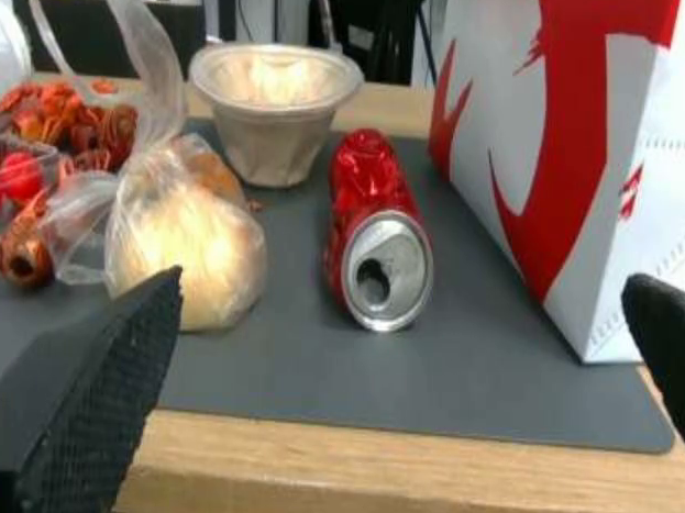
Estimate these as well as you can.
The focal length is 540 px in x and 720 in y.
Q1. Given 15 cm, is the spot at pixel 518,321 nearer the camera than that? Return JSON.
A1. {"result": false}

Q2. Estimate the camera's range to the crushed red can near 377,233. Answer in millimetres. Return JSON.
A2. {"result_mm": 297}

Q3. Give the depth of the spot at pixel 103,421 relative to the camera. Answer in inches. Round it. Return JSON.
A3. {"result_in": 4}

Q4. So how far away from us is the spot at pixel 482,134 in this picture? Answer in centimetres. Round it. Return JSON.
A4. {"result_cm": 38}

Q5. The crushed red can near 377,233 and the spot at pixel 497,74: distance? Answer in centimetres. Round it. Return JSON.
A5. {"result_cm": 13}

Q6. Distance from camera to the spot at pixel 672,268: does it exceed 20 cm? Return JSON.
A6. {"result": true}

